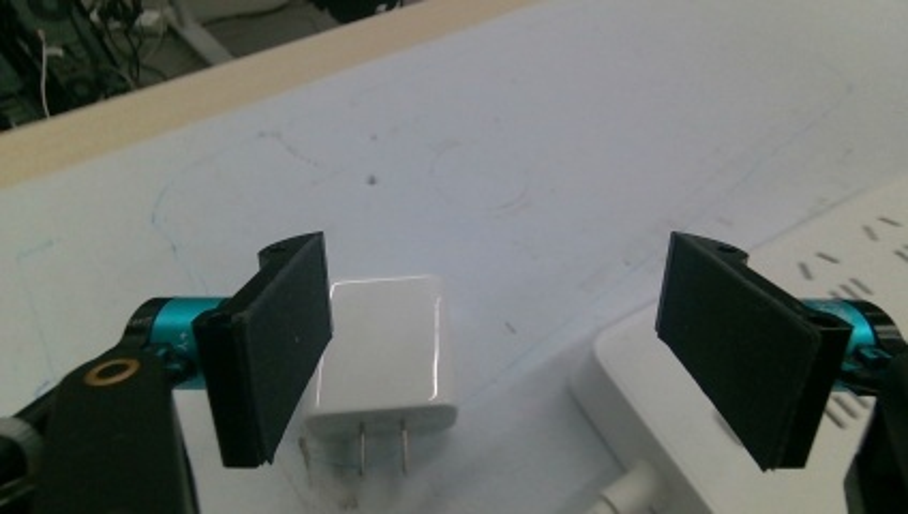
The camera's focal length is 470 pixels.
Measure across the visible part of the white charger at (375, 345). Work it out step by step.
Physical size ≈ 5.1 cm
Edges: (371, 279), (381, 433)
Size in the image = √((381 − 371)² + (433 − 279)²) = 154 px
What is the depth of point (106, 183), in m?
0.222
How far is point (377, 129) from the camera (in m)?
0.255
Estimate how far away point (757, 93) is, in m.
0.298
